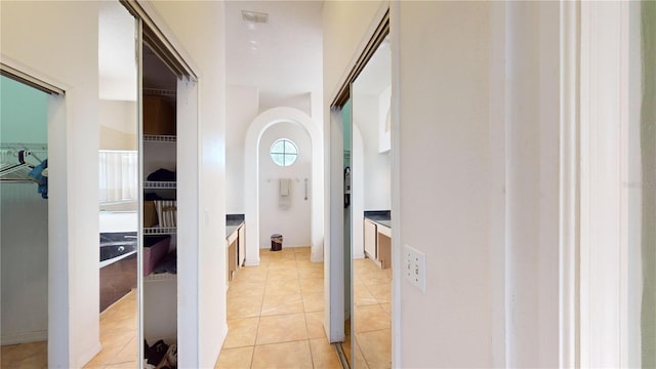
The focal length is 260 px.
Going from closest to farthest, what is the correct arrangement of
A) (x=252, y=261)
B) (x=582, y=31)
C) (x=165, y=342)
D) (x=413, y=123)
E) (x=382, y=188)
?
(x=582, y=31)
(x=413, y=123)
(x=382, y=188)
(x=165, y=342)
(x=252, y=261)

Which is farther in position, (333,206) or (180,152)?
(333,206)

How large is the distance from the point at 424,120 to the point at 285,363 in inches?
82.1

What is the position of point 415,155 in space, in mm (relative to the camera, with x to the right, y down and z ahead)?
(274, -91, 821)

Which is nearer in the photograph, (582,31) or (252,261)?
(582,31)

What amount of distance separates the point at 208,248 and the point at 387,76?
1.61 m

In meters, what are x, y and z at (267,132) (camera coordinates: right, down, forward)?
(-1.32, -1.12, 5.66)

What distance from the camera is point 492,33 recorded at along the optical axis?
45 cm

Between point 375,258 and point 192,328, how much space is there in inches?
48.2

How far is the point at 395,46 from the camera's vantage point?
0.94 m

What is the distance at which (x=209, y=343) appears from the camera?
1.83 metres

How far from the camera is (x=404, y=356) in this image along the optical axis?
2.95 feet

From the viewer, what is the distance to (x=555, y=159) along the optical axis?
0.34m

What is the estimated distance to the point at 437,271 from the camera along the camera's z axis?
705mm

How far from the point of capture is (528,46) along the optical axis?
1.22 ft

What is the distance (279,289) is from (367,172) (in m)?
2.31

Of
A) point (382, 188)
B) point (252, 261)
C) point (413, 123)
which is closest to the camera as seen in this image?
point (413, 123)

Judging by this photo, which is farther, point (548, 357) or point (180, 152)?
point (180, 152)

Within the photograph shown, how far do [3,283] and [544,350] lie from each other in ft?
4.47

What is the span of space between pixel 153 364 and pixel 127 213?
1.21 metres

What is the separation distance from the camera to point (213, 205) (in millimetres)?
2002

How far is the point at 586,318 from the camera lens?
0.33 meters

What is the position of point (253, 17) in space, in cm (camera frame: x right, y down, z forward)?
(-76, -170, 267)
